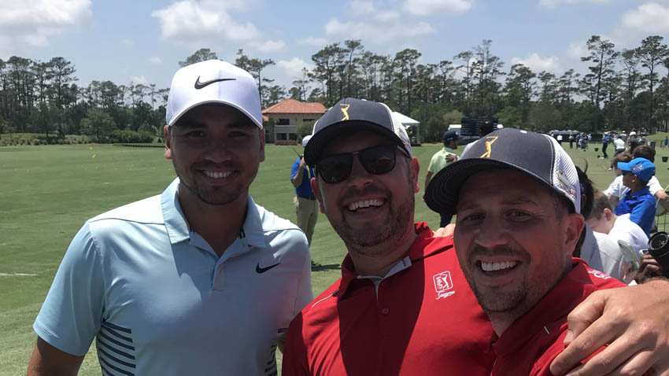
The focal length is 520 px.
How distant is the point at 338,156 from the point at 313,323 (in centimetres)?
84

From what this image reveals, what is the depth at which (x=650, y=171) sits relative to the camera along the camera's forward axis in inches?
295

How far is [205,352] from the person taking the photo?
2328 millimetres

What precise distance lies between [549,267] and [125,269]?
180cm

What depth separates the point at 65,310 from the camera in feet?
7.97

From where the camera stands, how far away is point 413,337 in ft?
7.23

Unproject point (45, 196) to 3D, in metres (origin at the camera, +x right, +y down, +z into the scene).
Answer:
(-11.35, 0.32, 20.55)

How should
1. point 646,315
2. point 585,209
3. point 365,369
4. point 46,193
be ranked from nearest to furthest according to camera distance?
point 646,315, point 365,369, point 585,209, point 46,193

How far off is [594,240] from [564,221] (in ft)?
8.46

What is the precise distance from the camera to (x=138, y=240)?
8.05ft

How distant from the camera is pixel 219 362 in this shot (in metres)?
2.34

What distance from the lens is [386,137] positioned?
267cm

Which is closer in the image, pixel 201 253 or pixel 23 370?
pixel 201 253

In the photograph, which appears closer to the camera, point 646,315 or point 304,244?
point 646,315

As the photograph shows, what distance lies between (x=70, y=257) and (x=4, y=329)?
5157mm

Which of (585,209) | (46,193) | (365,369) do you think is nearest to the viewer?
(365,369)

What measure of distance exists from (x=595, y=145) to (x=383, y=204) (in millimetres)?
62908

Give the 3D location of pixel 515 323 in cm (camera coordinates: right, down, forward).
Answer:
(62, 47, 180)

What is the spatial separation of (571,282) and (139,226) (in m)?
1.89

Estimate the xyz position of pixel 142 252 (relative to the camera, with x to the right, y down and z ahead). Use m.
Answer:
(-0.89, 0.30, 2.43)

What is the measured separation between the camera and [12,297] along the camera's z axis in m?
8.12

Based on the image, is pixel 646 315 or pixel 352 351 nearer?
pixel 646 315

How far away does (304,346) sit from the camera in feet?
8.05
